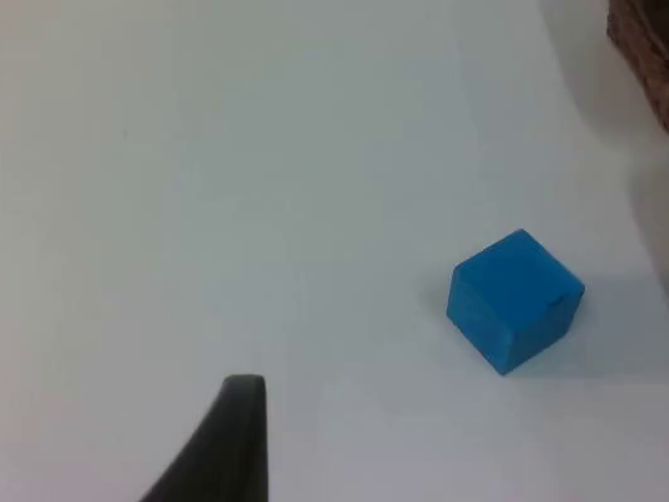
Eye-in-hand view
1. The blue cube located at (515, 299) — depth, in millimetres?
402 mm
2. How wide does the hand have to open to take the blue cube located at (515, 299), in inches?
2.6 in
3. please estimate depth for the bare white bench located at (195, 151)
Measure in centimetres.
55.4 cm
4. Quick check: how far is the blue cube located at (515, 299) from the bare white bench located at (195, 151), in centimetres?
25.5 cm
